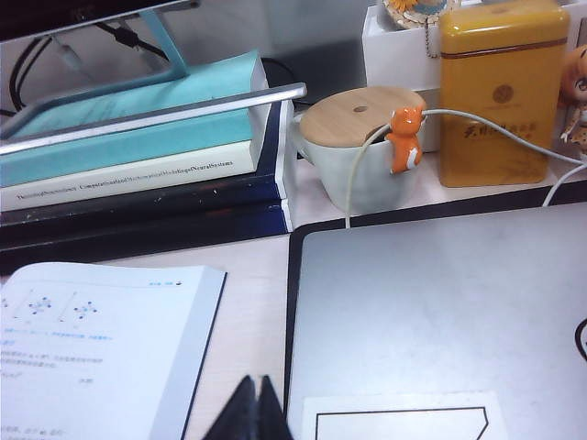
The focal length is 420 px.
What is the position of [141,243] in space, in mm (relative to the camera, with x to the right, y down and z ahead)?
(-139, 22, 370)

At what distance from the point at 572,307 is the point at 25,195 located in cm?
43.2

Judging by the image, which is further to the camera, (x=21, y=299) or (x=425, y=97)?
(x=425, y=97)

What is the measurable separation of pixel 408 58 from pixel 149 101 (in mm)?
251

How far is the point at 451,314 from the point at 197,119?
254 mm

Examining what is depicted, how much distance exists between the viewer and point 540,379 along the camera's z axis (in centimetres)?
19.1

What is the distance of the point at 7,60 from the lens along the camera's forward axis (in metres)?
0.520

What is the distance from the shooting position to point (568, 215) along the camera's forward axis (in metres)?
0.272

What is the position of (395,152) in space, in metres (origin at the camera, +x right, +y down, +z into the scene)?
(0.071, -0.048, 0.306)

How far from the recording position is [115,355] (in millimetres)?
268

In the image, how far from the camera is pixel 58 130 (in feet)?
1.258

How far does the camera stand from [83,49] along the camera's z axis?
19.02 inches

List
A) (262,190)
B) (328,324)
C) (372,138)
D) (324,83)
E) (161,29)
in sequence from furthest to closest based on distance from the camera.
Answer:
(324,83)
(161,29)
(262,190)
(372,138)
(328,324)

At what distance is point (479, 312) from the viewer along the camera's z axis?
22.7cm

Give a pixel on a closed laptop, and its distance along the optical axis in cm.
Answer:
(430, 320), 22.9 cm

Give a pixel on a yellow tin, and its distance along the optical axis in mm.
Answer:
[499,86], 311 mm

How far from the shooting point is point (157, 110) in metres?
0.377

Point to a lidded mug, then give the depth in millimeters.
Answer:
(358, 146), 309 millimeters

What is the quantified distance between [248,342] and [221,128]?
7.13 inches

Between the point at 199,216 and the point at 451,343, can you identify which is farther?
the point at 199,216
